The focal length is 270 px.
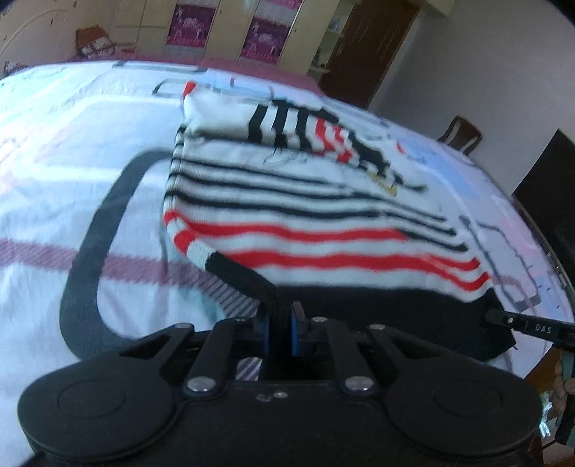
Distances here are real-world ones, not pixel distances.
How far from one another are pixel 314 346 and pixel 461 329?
22.6cm

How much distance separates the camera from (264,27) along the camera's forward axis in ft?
6.28

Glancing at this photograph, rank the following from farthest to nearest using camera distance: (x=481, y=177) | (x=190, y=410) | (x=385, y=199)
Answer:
1. (x=481, y=177)
2. (x=385, y=199)
3. (x=190, y=410)

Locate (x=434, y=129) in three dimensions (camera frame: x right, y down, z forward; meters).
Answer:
(1.634, -1.227, 2.329)

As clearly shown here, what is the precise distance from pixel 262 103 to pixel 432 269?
1.363 ft

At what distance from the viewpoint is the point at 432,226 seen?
1.187 ft

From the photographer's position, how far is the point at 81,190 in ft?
0.63

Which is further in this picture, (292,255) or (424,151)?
(424,151)

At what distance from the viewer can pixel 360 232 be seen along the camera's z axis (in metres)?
0.26

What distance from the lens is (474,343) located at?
0.22 metres

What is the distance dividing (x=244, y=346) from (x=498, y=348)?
1.005ft

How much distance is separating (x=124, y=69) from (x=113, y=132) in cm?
35.2

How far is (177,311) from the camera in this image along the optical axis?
160 mm

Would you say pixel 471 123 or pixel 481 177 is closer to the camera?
pixel 481 177

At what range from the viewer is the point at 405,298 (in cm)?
22.6

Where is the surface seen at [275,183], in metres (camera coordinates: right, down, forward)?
(-0.008, -0.066, 0.290)

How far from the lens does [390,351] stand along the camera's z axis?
7.4 cm

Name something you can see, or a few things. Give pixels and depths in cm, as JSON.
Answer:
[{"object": "dark brown door", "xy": [374, 47], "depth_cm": 256.8}, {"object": "striped sweater", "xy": [316, 223], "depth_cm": 26.4}, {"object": "white patterned bedsheet", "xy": [72, 187], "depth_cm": 18.9}]
